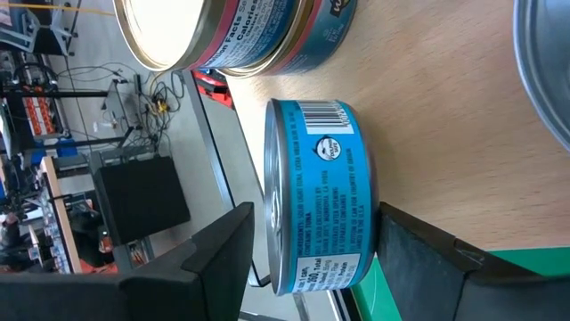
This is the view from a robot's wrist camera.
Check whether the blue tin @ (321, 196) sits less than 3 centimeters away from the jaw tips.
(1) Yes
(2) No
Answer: (1)
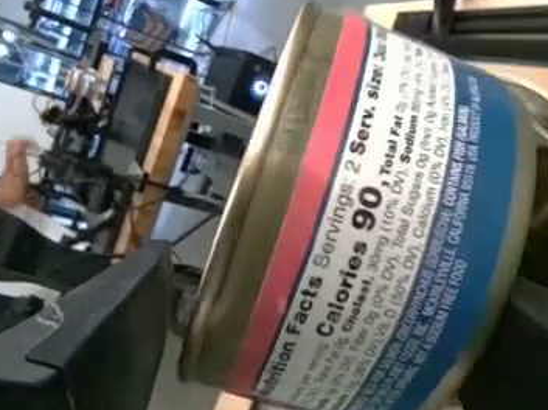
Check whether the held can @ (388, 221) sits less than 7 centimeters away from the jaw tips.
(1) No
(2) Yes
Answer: (2)
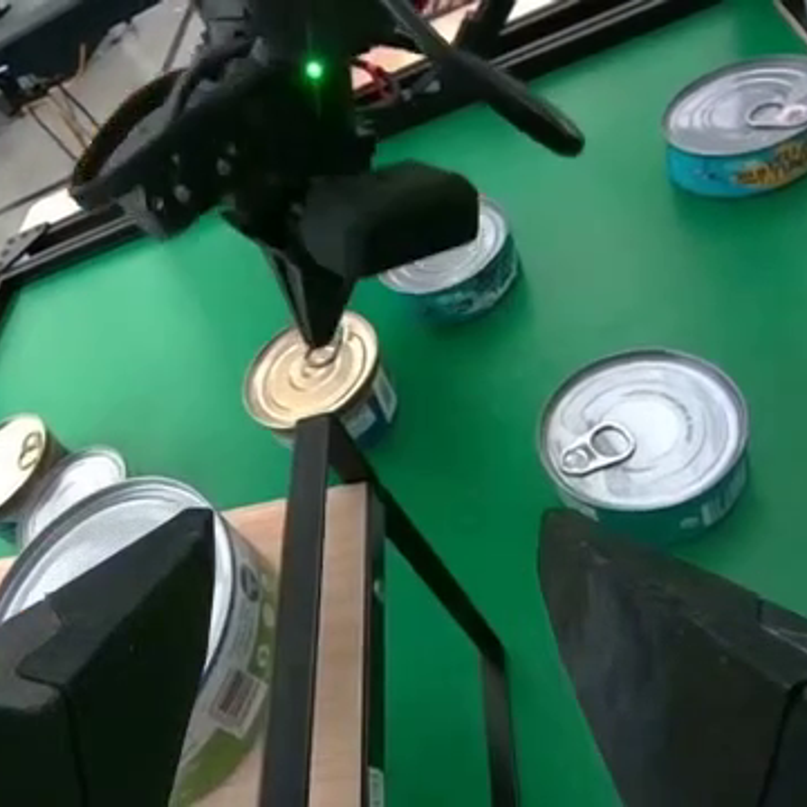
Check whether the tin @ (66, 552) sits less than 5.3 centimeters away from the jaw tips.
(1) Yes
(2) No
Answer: (2)
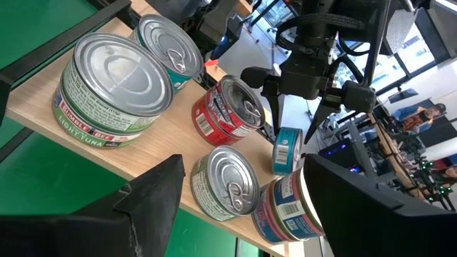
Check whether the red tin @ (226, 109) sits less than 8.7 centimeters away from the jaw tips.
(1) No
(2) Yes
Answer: (1)
